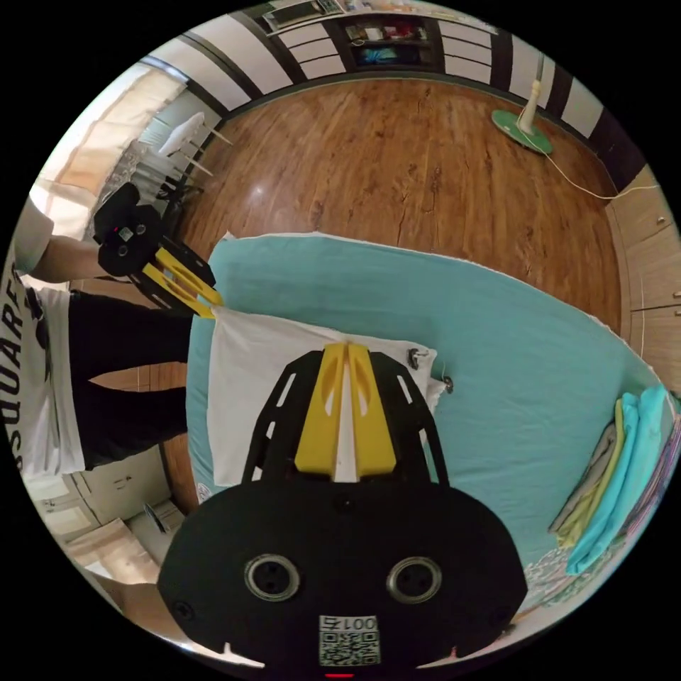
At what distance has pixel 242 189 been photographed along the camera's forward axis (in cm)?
106.5

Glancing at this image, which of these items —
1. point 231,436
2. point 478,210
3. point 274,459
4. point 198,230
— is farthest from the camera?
point 198,230

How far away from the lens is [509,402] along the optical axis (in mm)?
185

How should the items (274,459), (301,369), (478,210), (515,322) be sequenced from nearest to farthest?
(274,459)
(301,369)
(515,322)
(478,210)

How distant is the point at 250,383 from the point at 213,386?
0.287 ft

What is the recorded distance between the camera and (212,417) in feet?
0.95

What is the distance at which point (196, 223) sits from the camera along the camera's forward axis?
1.23 meters

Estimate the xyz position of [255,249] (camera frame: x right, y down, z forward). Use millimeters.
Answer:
(-143, -161, 287)

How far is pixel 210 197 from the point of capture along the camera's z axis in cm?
119.7

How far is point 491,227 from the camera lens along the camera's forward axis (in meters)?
0.63

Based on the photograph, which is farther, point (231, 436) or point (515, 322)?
point (231, 436)

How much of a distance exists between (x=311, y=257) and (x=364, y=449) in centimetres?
25.6

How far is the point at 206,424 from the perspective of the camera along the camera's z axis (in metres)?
0.30

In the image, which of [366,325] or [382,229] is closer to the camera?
[366,325]

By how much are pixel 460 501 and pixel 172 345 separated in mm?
623

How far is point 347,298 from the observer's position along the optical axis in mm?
243

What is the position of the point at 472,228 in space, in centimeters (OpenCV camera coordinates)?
(56.7, -51.5, 65.8)

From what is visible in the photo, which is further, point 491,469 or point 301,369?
point 491,469

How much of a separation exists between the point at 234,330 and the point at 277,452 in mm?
252

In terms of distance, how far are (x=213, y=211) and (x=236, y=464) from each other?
5.805ft

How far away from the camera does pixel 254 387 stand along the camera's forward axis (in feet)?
0.85

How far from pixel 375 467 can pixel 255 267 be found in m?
0.32

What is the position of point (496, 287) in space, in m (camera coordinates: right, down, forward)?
(0.188, -0.072, 0.191)
